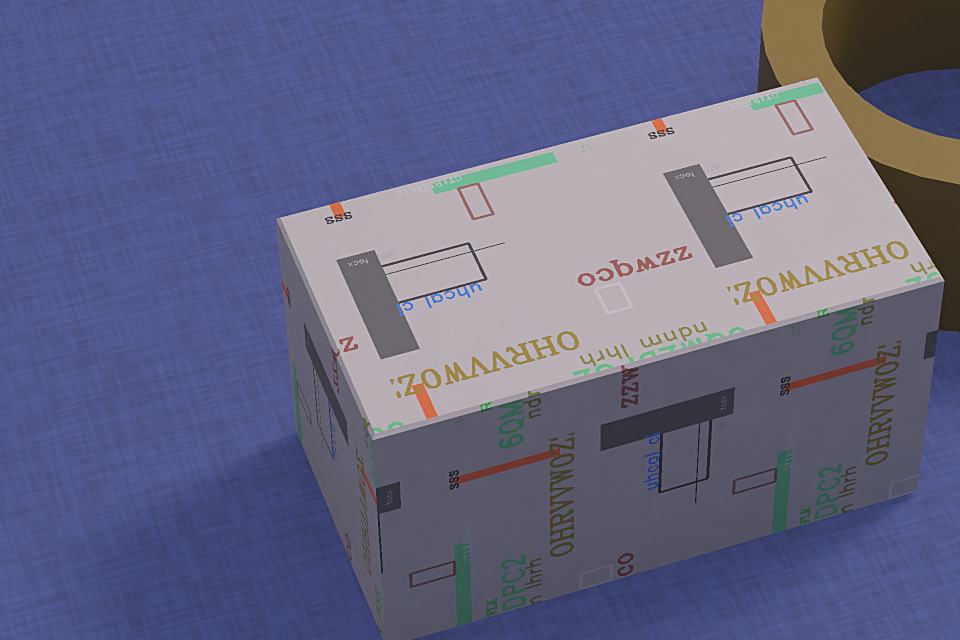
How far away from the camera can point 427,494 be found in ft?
2.136

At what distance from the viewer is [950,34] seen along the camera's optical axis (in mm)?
794

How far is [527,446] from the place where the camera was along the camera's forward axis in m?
0.651

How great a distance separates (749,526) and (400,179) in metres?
0.139

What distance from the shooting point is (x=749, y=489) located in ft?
2.256

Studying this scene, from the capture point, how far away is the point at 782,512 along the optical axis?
69.8 cm

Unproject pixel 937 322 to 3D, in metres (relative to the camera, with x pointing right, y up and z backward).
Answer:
(0.096, -0.001, -0.669)

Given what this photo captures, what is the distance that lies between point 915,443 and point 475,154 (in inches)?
5.80

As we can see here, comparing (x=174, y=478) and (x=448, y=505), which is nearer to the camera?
(x=448, y=505)

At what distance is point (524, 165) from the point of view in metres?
0.683

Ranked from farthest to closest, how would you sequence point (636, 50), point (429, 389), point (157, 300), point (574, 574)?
1. point (636, 50)
2. point (157, 300)
3. point (574, 574)
4. point (429, 389)

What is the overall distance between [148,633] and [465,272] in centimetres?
10.6

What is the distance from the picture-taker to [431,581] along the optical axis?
67.2cm

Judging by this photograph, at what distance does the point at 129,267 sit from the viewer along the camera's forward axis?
2.499 ft

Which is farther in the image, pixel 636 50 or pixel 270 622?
pixel 636 50

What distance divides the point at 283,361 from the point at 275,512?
0.045 metres

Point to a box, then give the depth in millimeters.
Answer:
[607, 356], 646 millimeters

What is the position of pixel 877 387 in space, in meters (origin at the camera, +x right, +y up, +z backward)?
(0.084, -0.014, -0.678)
